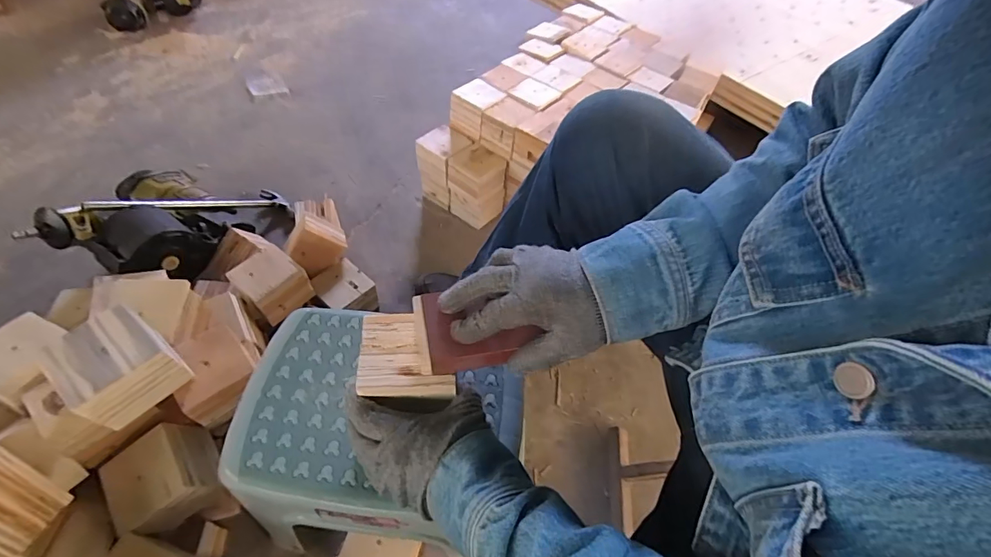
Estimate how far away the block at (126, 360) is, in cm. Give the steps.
Endpoints: (65, 408), (164, 339)
True span ≈ 14.0 cm
Apparent span = √((164 - 65)² + (408 - 339)²) = 121 px
Focal length ≈ 440 px
Distance from the camera = focal length × true span / apparent span = 440 × 14.0 / 121 = 50.9 cm
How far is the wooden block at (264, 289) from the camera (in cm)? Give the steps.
Endpoints: (248, 256), (298, 308)
True span ≈ 12.7 cm
Apparent span = √((298 - 248)² + (308 - 256)²) = 72 px
Distance from the camera = focal length × true span / apparent span = 440 × 12.7 / 72 = 77.6 cm
